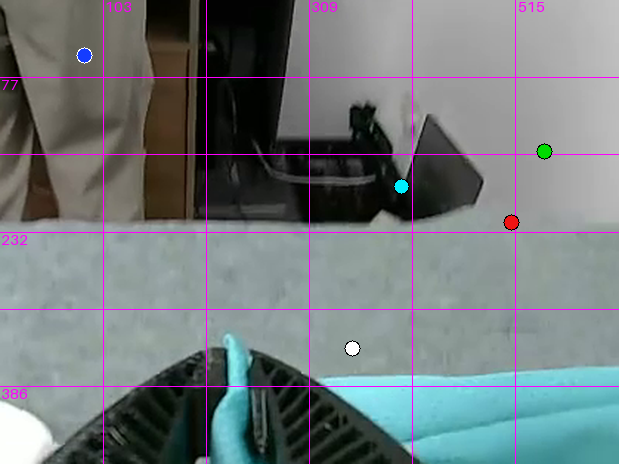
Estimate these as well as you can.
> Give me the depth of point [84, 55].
About 84.1 centimetres
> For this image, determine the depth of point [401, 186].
About 141.6 centimetres
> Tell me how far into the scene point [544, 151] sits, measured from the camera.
About 101.4 centimetres
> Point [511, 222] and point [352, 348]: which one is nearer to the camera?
Point [352, 348]
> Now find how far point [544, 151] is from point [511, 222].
About 38.7 centimetres
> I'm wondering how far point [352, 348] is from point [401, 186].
About 91.7 centimetres
